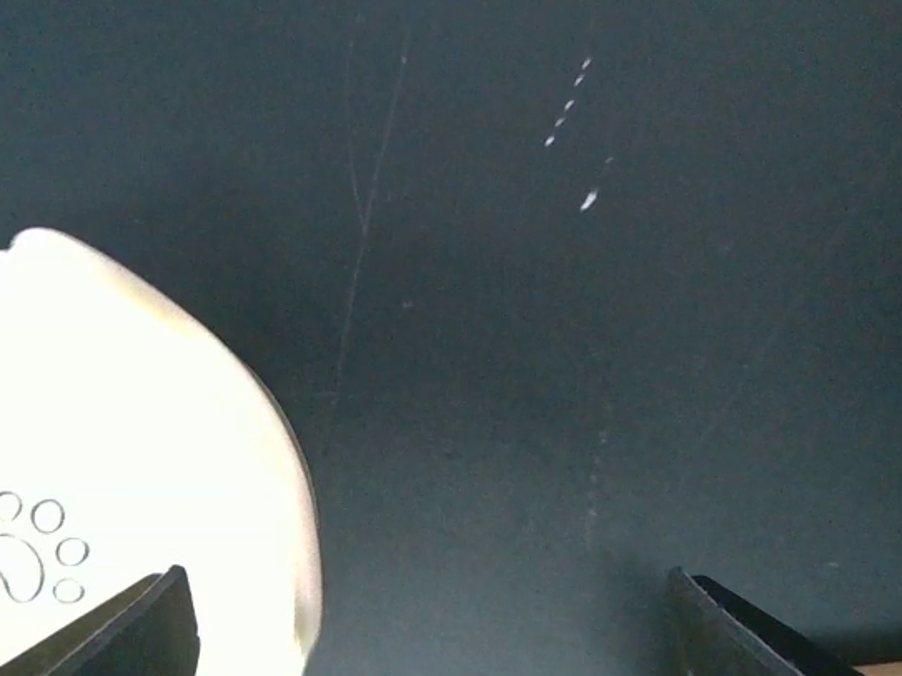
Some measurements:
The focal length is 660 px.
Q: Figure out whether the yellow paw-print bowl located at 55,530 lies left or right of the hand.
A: left
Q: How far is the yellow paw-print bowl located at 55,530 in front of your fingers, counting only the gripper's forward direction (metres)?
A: around 0.050 metres
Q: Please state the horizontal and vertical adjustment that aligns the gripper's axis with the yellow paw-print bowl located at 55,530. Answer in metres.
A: 0.088 metres left and 0.026 metres down
